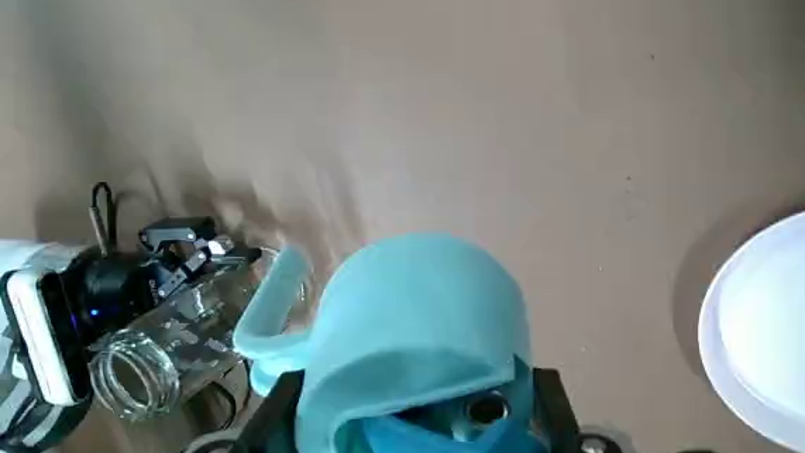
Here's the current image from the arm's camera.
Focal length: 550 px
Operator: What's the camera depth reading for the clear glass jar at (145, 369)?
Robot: 0.357 m
